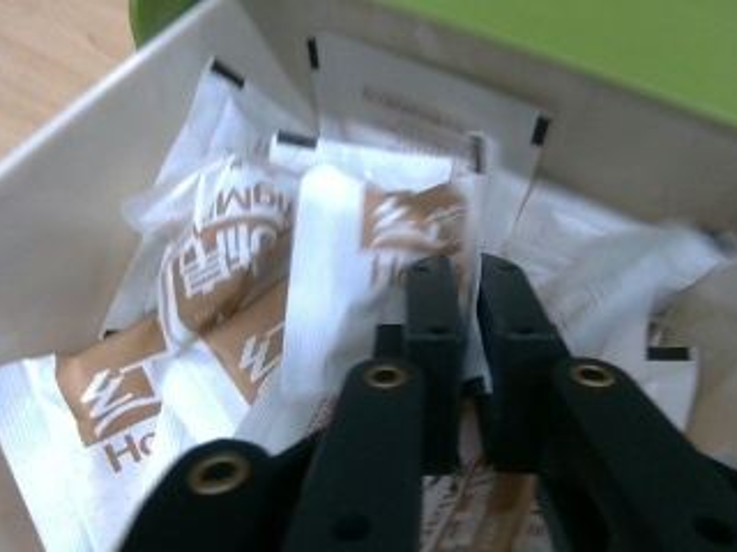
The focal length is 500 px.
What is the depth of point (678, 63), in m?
0.09
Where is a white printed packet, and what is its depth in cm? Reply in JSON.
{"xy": [236, 120], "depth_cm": 11.6}
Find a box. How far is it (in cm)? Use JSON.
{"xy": [28, 247], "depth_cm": 9.0}
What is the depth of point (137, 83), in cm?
9.6
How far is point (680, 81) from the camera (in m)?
0.09
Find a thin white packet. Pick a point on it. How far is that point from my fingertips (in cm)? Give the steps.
Where the fingertips would meet: pixel (448, 304), depth ≈ 11.2 cm
Thin white packet: pixel (72, 405), depth ≈ 9.6 cm
Ahead = object depth - fingertip depth = 9.6 - 11.2 = -1.6 cm
Right of the fingertips ≈ -7.4 cm
Down from the fingertips ≈ 1.9 cm
Straight-line distance = √(ahead² + right² + down²) = √((-1.6)² + (-7.4)² + 1.9²) = 7.8 cm
